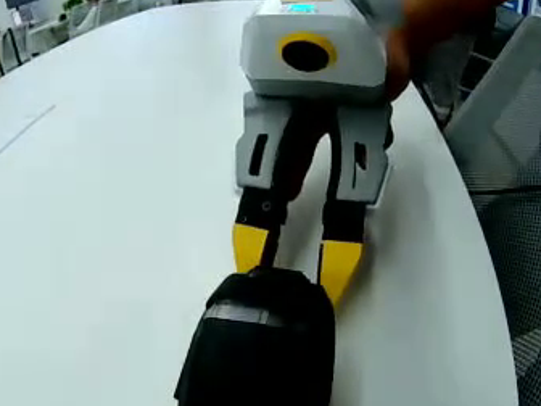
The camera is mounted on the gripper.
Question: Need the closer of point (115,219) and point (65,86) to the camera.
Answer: point (115,219)

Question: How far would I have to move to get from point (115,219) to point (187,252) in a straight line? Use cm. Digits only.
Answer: 7.5

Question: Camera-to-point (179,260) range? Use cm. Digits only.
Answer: 22.0

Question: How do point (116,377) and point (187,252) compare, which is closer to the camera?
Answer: point (116,377)

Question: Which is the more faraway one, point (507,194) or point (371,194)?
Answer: point (507,194)

